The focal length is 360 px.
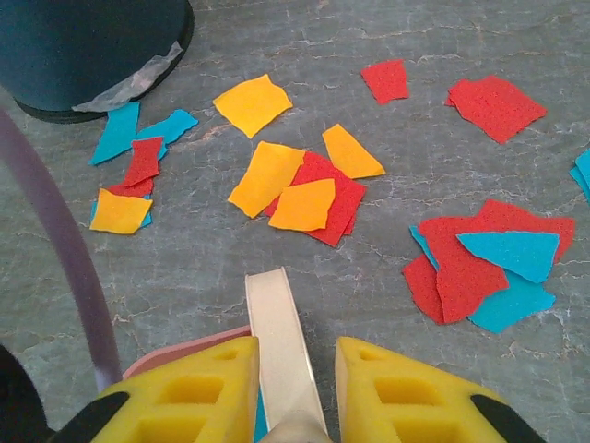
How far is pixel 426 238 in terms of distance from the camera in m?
0.268

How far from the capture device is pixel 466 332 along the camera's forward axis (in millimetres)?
240

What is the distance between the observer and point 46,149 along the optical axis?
377 mm

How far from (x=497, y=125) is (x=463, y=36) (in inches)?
4.31

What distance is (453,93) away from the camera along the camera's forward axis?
320mm

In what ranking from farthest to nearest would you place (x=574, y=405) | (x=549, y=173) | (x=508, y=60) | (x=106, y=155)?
(x=106, y=155), (x=508, y=60), (x=549, y=173), (x=574, y=405)

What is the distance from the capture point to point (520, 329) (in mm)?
236

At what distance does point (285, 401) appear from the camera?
148 millimetres

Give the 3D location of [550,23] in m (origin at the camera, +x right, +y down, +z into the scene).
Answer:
(0.236, -0.182, 0.335)

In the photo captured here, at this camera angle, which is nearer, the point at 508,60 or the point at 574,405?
the point at 574,405

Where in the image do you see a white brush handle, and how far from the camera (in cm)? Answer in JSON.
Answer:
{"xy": [277, 323], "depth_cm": 16.4}

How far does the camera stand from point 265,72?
1.210ft

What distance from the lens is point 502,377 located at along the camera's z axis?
226mm

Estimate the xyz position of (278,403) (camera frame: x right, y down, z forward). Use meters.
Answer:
(-0.008, 0.076, 0.147)

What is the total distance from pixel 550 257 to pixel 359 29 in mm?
279

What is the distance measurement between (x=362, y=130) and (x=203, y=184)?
150 millimetres

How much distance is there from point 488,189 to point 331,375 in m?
0.183

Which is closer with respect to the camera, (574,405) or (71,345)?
(574,405)
